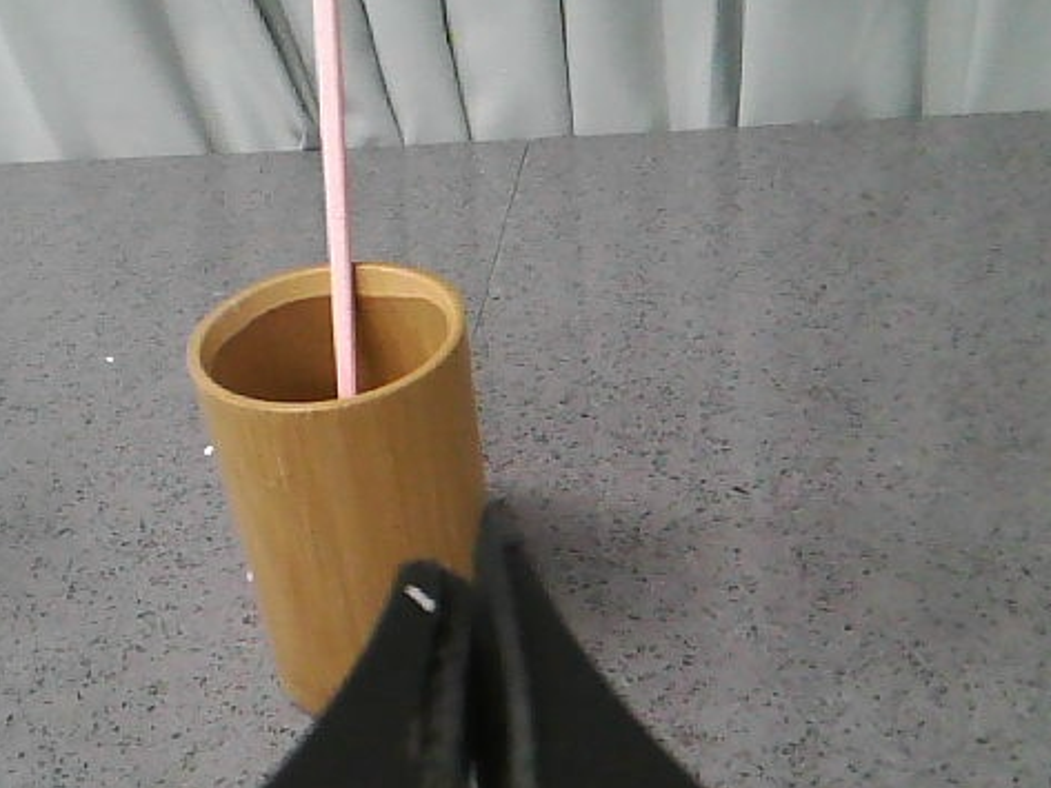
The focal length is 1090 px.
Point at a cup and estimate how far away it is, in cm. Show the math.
Position in the image: (347, 489)
Endpoints: (234, 512), (479, 439)
Size in pixels = sqrt((479 - 234)^2 + (512 - 439)^2) = 256 px
Real size: about 7.5 cm
Depth = focal length * real size / size in pixels = 1090 * 7.5 / 256 = 31.9 cm
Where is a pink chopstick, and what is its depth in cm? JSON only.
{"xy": [327, 12], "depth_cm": 33.9}
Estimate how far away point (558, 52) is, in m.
0.717
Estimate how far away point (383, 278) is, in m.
0.347
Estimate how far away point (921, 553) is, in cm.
39.2
